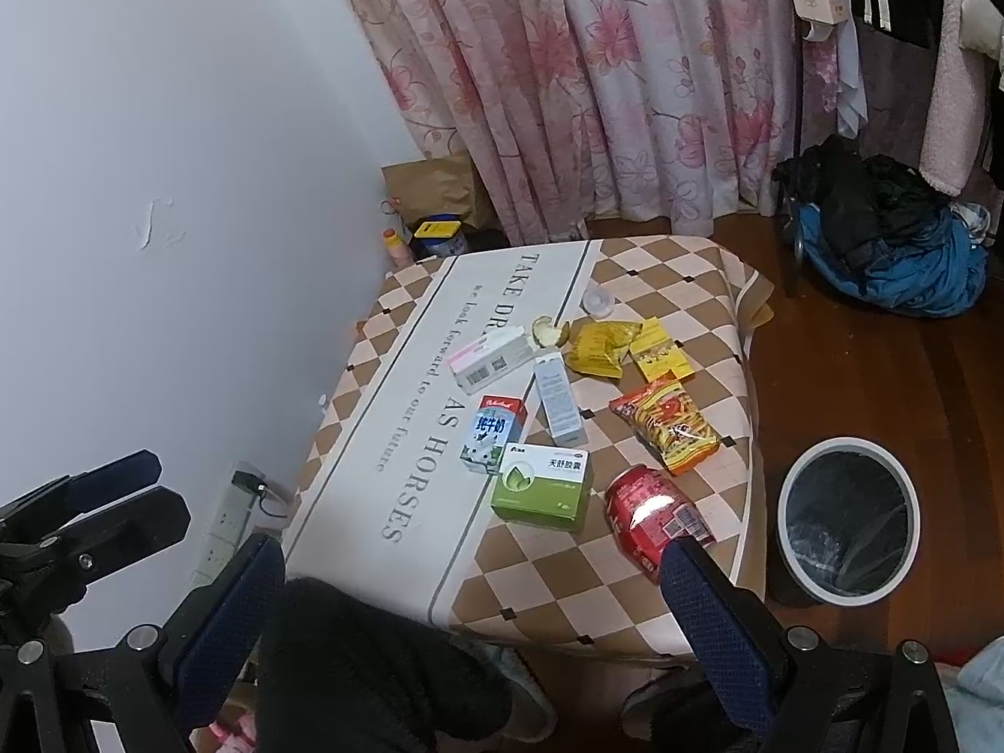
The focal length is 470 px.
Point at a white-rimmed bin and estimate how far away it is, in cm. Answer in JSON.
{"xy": [847, 522], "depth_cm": 58.5}
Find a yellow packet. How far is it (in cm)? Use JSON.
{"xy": [597, 349], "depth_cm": 51.0}
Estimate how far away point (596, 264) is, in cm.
64.4
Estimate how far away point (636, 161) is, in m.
1.108
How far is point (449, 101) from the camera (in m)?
0.905
